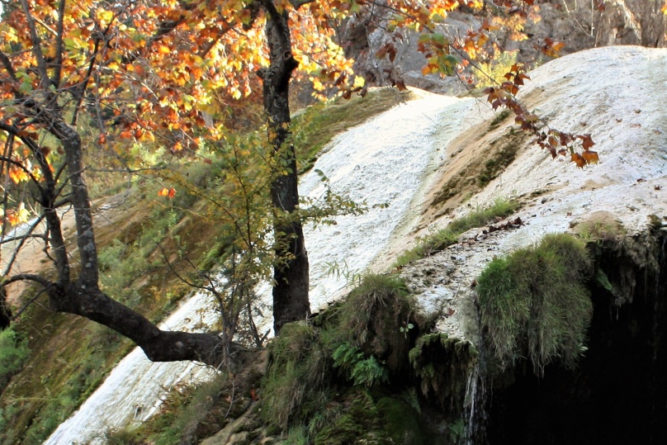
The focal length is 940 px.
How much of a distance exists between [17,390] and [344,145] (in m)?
6.66

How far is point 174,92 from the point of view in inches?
466

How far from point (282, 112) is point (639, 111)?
4.70 metres

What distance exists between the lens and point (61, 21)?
31.1 feet

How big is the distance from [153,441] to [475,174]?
18.0 ft

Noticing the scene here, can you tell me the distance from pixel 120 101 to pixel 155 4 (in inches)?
46.8

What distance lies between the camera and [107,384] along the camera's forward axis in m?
12.9

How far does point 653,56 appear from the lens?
1439 centimetres

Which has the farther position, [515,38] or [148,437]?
[515,38]

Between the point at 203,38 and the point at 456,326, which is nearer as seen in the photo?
the point at 456,326

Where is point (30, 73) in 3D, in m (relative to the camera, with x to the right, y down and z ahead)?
(-3.19, -1.55, 10.87)

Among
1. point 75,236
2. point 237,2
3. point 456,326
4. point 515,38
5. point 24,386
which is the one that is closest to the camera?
point 456,326

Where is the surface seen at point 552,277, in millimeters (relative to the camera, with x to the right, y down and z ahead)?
(1890, 470, 7897)

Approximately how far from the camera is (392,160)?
1510 centimetres

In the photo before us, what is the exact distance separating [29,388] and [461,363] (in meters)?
9.24

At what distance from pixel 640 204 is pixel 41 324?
37.1 feet

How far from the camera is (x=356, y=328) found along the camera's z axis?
27.4 feet

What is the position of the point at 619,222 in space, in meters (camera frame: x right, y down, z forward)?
(2.64, -0.01, 8.44)

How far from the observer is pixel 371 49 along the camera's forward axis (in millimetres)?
27736

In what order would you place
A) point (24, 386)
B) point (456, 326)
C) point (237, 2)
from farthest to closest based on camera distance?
point (24, 386) → point (237, 2) → point (456, 326)

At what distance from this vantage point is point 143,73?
1148cm

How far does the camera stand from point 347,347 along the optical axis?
8335 millimetres

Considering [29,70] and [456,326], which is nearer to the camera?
[456,326]
